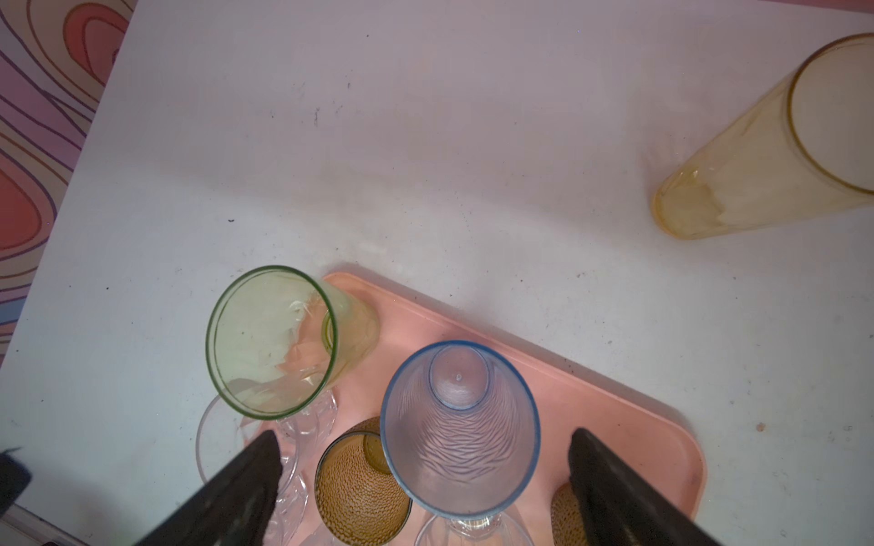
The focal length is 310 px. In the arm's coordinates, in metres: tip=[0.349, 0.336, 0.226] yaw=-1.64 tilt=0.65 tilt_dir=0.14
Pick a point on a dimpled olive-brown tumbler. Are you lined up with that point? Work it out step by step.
Dimpled olive-brown tumbler: pixel (362, 503)
Spot straight below the gripper: (449, 363)
Error right in the picture ≈ -0.060 m
Error up in the picture ≈ -0.085 m
Picture right, in the arm's axes = (cos(yaw), sin(yaw)) = (cos(-1.64), sin(-1.64)) = (-0.069, -0.998)
Picture up, in the arm's axes = (-sin(yaw), cos(yaw)) = (0.998, -0.069)
Move = error right × picture right + error up × picture up = -0.060 × (-0.069, -0.998) + (-0.085) × (0.998, -0.069) = (-0.081, 0.066) m
Goal = tip + move = (0.349, 0.336) + (-0.081, 0.066) = (0.268, 0.402) m
Length of the move = √((-0.081)² + 0.066²) = 0.104 m
Lined up (within 0.02 m)? 0.104 ≥ 0.02, so no
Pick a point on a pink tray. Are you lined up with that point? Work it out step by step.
Pink tray: pixel (651, 442)
Spot straight below the gripper: (449, 363)
Error right in the picture ≈ 0.176 m
Error up in the picture ≈ -0.060 m
Picture right, in the arm's axes = (cos(yaw), sin(yaw)) = (cos(-1.64), sin(-1.64)) = (-0.069, -0.998)
Picture up, in the arm's axes = (-sin(yaw), cos(yaw)) = (0.998, -0.069)
Move = error right × picture right + error up × picture up = 0.176 × (-0.069, -0.998) + (-0.060) × (0.998, -0.069) = (-0.072, -0.172) m
Goal = tip + move = (0.349, 0.336) + (-0.072, -0.172) = (0.277, 0.164) m
Length of the move = √((-0.072)² + (-0.172)²) = 0.186 m
Lined up (within 0.02 m)? 0.186 ≥ 0.02, so no
